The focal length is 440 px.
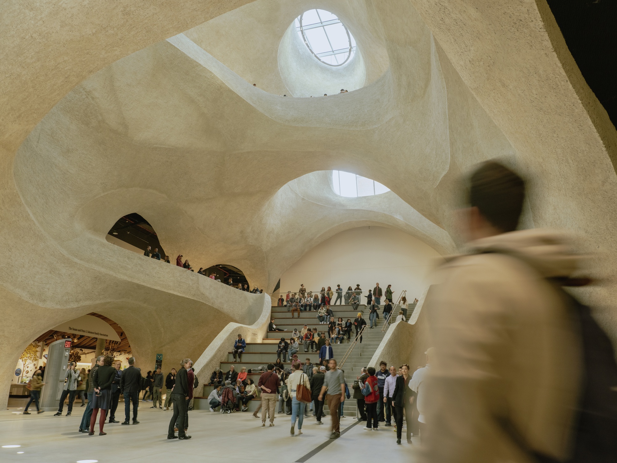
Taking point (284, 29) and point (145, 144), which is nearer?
point (145, 144)

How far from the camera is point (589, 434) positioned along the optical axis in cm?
79

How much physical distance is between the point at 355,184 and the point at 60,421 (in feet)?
86.0

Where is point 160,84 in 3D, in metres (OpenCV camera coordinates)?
(-5.01, -4.99, 15.03)

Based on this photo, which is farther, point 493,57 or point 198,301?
point 198,301

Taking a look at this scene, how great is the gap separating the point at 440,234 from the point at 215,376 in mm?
15003

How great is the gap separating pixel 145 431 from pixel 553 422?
9.66m

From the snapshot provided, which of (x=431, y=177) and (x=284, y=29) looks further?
(x=284, y=29)

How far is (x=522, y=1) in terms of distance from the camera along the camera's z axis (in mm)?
3447

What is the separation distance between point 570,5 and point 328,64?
26410 mm

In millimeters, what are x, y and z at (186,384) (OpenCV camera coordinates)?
(-2287, 2872, 8336)

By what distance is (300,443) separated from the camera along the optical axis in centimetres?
758

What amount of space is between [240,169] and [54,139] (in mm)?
7559

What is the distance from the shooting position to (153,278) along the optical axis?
1722 cm

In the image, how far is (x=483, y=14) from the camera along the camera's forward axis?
398 cm

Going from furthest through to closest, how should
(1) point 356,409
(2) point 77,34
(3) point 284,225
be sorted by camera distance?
(3) point 284,225, (1) point 356,409, (2) point 77,34

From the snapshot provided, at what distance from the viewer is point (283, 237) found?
92.5 feet

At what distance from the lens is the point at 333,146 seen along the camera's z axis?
17.9 metres

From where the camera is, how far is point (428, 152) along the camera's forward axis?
14.0 m

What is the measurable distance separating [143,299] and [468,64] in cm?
1587

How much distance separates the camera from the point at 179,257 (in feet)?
73.3

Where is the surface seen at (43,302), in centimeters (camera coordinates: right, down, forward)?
(-827, 220, 1384)

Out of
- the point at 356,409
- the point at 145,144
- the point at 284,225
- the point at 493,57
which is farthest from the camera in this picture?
the point at 284,225
